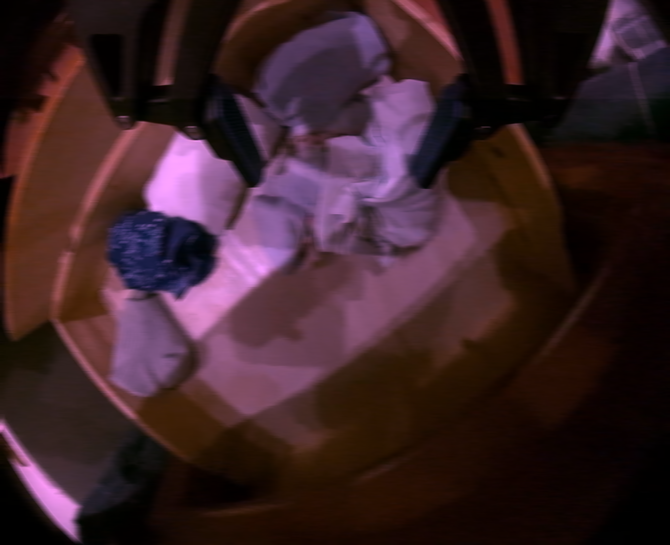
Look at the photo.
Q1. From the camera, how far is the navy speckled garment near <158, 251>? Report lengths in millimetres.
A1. In this image, the depth of the navy speckled garment near <158, 251> is roughly 127 millimeters.

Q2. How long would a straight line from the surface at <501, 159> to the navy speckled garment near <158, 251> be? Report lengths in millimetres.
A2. From the surface at <501, 159> to the navy speckled garment near <158, 251> it is 228 millimeters.

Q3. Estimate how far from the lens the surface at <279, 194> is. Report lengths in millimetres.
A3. From the lens, the surface at <279, 194> is about 150 millimeters away.

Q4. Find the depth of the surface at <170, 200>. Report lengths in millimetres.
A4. The surface at <170, 200> is at a depth of 128 millimeters.

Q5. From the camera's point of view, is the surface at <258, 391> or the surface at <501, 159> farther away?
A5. Of the surface at <501, 159> and the surface at <258, 391>, the one with the larger depth is the surface at <258, 391>.

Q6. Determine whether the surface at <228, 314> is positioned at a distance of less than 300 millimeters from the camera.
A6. yes

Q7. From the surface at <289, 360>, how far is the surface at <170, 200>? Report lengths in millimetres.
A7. distance from the surface at <289, 360> to the surface at <170, 200> is roughly 151 millimeters

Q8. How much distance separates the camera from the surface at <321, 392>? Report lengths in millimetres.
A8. In this image, the depth of the surface at <321, 392> is roughly 207 millimeters.

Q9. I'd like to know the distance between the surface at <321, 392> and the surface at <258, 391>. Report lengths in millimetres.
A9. The surface at <321, 392> and the surface at <258, 391> sit about 58 millimeters from each other.

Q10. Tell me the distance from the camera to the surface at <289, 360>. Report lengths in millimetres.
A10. The scene depth at the surface at <289, 360> is 197 millimeters.

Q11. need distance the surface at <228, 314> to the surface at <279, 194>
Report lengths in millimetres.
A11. The surface at <228, 314> and the surface at <279, 194> are 103 millimeters apart.

